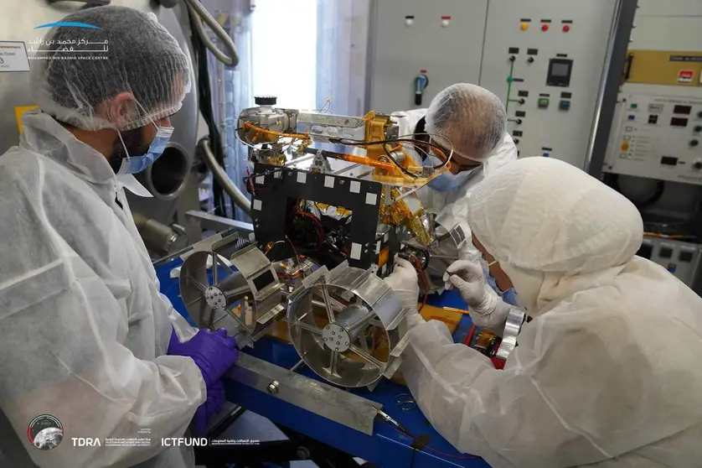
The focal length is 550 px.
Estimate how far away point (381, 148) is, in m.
1.186
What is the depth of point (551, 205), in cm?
86.1
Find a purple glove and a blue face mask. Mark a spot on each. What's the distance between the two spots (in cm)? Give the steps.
Purple glove: pixel (208, 353), depth ≈ 104.8 cm
Blue face mask: pixel (150, 153), depth ≈ 101.8 cm
Offset across the image ≈ 38.8 cm
Depth offset = 104.8 - 101.8 = 3.0 cm
Straight-line distance = √(offset across the image² + depth offset²) = √(38.8² + 3.0²) = 38.9 cm
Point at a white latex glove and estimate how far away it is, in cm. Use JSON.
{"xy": [476, 293], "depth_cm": 116.3}
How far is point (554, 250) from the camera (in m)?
0.865
